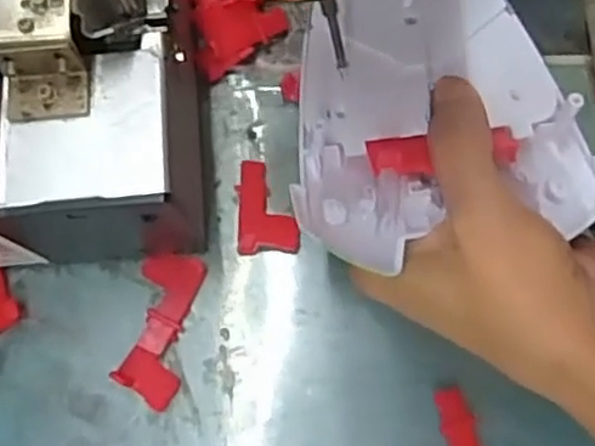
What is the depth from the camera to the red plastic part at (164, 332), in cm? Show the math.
Edge pixels: (196, 257), (151, 410)
True size across the line of sight ≈ 6.1 cm
Size in the image = √((196 - 151)² + (410 - 257)²) = 159 px
Focal length ≈ 770 px
Distance = focal length × true size / size in the image = 770 × 6.1 / 159 = 29.5 cm
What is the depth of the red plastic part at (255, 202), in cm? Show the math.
Edge pixels: (255, 159), (256, 255)
True size across the line of sight ≈ 3.8 cm
Size in the image = √((256 - 255)² + (255 - 159)²) = 96 px
Distance = focal length × true size / size in the image = 770 × 3.8 / 96 = 30.5 cm
